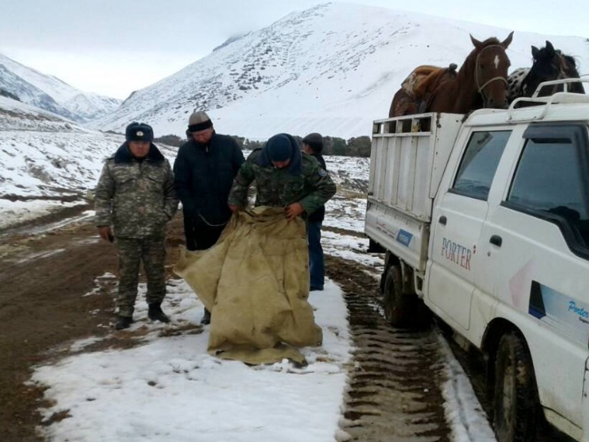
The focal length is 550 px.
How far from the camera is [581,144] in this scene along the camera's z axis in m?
3.04

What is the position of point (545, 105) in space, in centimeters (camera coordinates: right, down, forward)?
(154, -71, 351)

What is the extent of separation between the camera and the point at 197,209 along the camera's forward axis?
537cm

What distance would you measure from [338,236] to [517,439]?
322 inches

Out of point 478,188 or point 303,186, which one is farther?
point 303,186

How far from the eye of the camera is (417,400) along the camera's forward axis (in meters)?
4.19

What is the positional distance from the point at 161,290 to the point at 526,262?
363 cm

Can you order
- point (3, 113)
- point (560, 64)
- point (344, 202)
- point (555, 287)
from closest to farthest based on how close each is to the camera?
point (555, 287) < point (560, 64) < point (344, 202) < point (3, 113)

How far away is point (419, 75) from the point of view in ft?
25.2

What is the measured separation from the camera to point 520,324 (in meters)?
3.18

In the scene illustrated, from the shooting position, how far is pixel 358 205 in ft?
53.4

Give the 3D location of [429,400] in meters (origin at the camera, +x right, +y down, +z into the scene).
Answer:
(1.00, 1.33, 4.18)

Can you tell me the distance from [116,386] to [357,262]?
219 inches

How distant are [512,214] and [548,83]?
3.03 feet

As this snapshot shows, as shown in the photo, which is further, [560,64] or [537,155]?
[560,64]

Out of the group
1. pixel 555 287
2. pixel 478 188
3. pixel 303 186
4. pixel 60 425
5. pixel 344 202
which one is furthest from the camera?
pixel 344 202

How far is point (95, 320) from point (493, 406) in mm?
3918

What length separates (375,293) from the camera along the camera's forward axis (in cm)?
732

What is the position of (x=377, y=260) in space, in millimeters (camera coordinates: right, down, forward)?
(1373, 657, 9314)

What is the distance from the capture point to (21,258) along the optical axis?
8.09 meters

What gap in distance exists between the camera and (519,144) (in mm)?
3700

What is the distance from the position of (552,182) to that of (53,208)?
1164 cm

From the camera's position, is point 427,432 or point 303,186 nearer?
point 427,432
